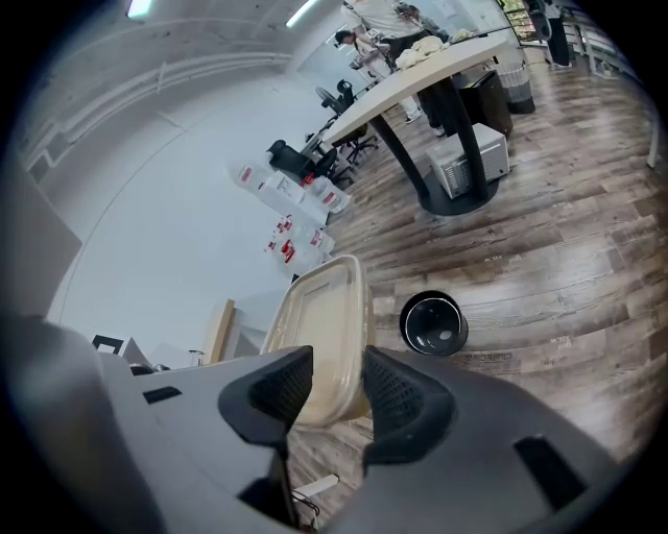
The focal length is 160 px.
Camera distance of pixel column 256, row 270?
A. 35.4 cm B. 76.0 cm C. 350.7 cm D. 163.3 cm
D.
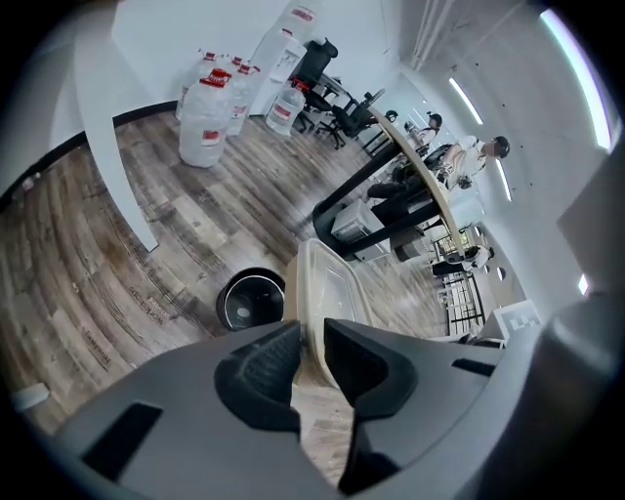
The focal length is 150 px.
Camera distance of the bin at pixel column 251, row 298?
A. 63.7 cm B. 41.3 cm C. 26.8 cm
A.
